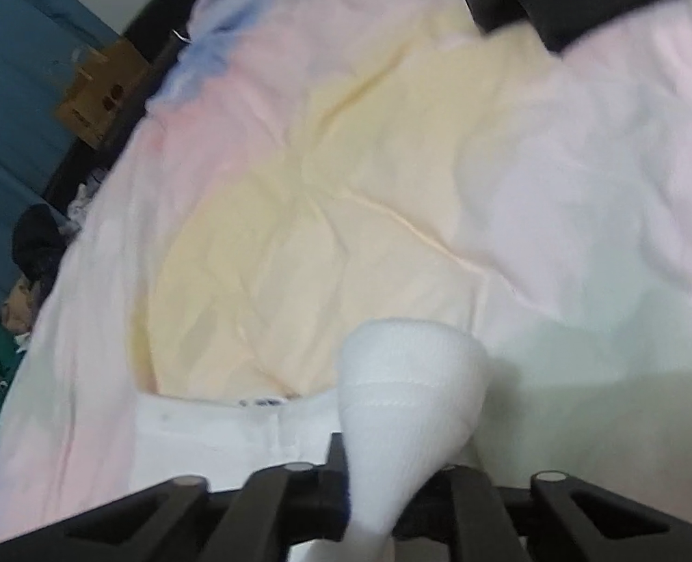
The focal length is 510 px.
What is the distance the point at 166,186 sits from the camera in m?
0.484

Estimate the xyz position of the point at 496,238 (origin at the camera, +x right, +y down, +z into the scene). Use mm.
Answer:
(69, -20, 229)

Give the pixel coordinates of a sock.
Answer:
(408, 405)

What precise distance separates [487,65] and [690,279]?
7.73 inches

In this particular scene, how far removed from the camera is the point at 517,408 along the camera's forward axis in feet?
0.594

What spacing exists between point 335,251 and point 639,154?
0.559 feet

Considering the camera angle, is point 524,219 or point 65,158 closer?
point 524,219

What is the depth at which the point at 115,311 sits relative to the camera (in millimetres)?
425

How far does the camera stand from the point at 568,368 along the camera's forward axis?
175 mm

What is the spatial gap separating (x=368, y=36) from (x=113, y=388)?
0.356 meters

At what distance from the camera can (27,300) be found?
1.290 metres

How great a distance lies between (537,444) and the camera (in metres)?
0.167

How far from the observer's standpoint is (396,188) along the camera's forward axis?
0.942 feet

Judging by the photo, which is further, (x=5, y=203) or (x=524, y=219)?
(x=5, y=203)

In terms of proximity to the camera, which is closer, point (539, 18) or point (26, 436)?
point (539, 18)

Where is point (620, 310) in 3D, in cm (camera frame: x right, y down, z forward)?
(10.3, 0.9, 17.3)

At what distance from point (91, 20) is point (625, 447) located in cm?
207.4

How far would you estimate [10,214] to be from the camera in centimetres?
141.2
